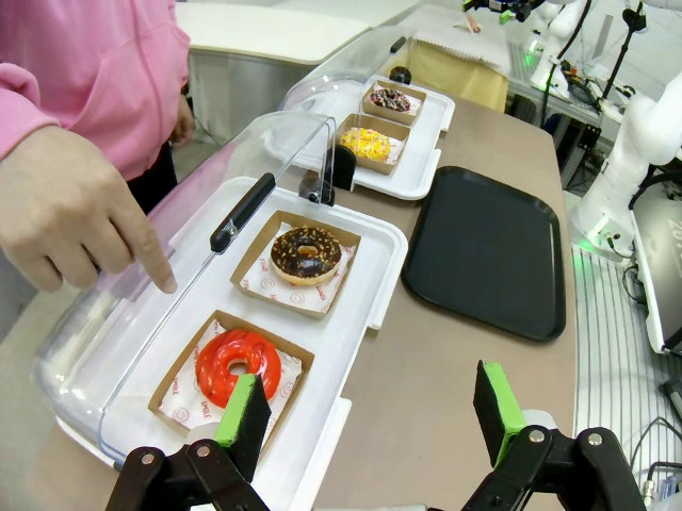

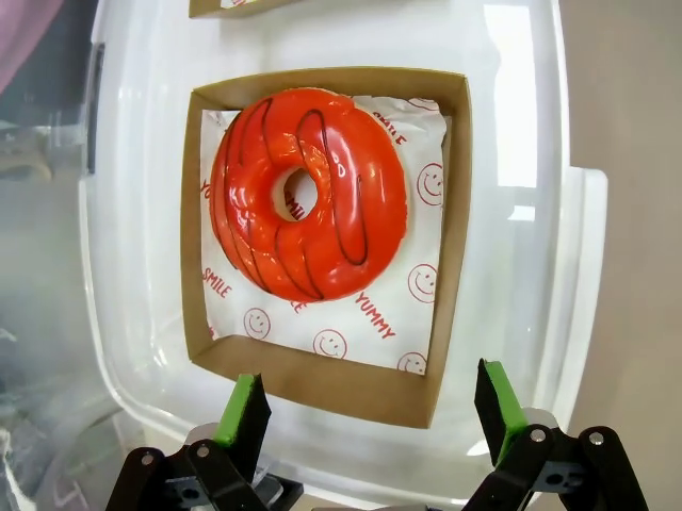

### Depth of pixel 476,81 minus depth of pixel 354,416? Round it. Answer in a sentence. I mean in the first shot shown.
The depth offset of pixel 476,81 relative to pixel 354,416 is 96 cm.

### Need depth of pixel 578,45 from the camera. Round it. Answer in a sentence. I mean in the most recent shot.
From the lens, pixel 578,45 is about 13 cm away.

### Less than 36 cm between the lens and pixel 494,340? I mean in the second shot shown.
Yes.

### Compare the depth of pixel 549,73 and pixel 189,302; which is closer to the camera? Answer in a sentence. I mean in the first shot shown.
Weighing pixel 549,73 against pixel 189,302 for camera distance, the nearer is pixel 189,302.

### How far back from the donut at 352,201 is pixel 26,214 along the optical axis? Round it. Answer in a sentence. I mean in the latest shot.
The distance from the camera to pixel 26,214 exceeds that to the donut at 352,201 by 6 cm.

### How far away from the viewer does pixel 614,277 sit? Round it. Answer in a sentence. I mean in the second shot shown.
The image puts pixel 614,277 at a depth of 15 cm.

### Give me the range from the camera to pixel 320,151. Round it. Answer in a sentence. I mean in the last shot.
From where the picture was taken, pixel 320,151 is about 14 cm away.

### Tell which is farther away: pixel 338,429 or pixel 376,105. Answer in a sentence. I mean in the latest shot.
When pixel 338,429 and pixel 376,105 are compared by camera distance, the farther is pixel 338,429.

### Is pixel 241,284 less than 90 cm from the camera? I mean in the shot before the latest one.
Yes.

